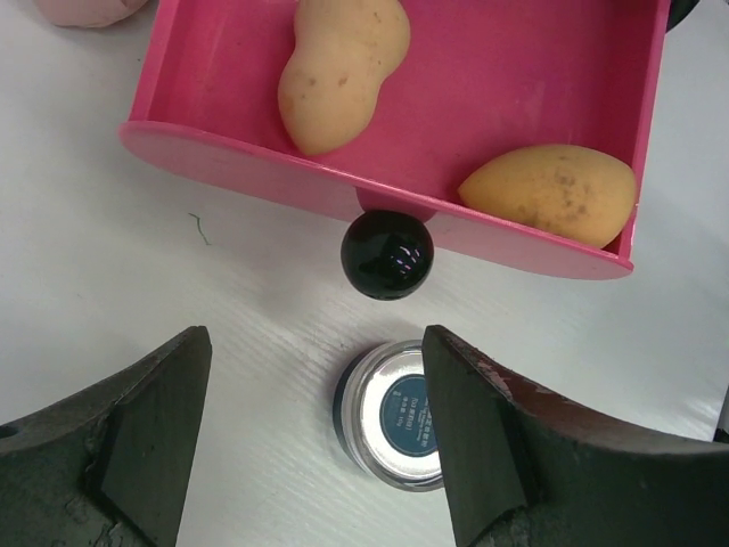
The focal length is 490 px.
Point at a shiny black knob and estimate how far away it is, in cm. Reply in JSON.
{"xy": [386, 244], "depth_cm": 15.4}
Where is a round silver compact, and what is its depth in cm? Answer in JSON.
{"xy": [383, 418], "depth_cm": 20.8}
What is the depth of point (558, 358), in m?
0.266
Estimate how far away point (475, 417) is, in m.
0.100
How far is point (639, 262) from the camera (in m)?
0.294
